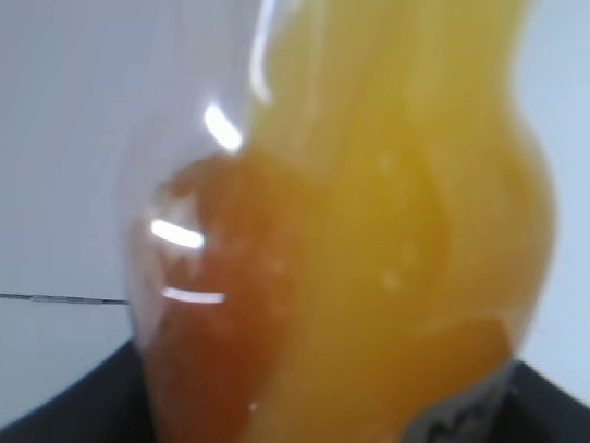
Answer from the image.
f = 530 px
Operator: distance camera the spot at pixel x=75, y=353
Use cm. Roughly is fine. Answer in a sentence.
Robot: In this image, the depth of the spot at pixel x=75, y=353 is roughly 38cm.
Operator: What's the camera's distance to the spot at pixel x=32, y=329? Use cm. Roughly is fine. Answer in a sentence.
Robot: The z-distance from the camera to the spot at pixel x=32, y=329 is 37cm.
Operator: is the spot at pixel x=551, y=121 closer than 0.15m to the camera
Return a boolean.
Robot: False
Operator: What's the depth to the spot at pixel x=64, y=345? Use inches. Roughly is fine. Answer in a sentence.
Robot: The spot at pixel x=64, y=345 is at a depth of 15in.
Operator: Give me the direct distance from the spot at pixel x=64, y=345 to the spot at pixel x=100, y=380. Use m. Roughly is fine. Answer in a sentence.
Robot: The 3D distance between the spot at pixel x=64, y=345 and the spot at pixel x=100, y=380 comes to 0.32m.
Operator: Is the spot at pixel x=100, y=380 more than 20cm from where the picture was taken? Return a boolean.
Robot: False
